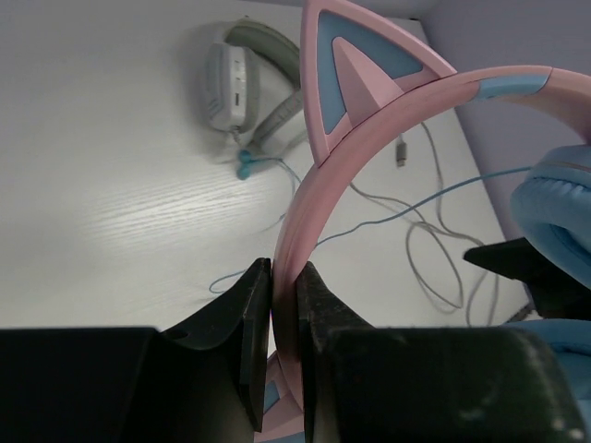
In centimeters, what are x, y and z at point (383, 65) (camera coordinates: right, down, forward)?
(2.8, -5.2, 11.6)

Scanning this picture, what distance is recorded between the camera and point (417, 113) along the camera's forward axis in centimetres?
11.5

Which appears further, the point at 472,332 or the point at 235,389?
the point at 235,389

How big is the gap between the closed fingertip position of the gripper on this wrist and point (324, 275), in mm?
391

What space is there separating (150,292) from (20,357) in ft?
1.32

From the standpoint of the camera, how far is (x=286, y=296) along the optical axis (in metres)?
0.12

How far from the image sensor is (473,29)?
77.1cm

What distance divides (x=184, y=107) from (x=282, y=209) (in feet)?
0.63

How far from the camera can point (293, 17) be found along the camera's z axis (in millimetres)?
624

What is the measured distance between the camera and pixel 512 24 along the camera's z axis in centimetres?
71.2

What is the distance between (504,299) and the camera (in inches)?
29.78

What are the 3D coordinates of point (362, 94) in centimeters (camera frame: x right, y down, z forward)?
(2.1, -4.3, 11.6)

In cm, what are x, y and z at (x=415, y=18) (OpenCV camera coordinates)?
(27.2, -48.4, 83.3)

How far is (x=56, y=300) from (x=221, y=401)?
1.237ft

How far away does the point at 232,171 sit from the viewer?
49.4 centimetres

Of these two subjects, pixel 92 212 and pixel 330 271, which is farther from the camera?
pixel 330 271

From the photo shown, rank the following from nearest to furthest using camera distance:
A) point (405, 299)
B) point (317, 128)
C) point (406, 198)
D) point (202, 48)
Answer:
point (317, 128) → point (202, 48) → point (405, 299) → point (406, 198)

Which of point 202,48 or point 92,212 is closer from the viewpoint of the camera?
point 92,212

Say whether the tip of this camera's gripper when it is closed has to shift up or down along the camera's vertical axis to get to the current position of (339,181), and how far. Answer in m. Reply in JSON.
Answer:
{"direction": "up", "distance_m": 0.031}

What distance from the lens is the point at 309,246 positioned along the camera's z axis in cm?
12.1

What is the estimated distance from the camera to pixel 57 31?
416mm

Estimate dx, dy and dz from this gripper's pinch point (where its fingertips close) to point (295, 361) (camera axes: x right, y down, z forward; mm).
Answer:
(5, 30, -26)

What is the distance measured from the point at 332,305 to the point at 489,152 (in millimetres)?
853

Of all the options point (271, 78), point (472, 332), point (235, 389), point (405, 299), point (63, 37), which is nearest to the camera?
point (472, 332)

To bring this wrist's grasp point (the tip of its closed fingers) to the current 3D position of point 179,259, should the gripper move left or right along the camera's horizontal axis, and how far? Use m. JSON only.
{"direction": "left", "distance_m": 0.136}

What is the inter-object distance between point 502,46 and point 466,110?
5.56 inches

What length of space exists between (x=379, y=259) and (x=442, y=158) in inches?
12.10
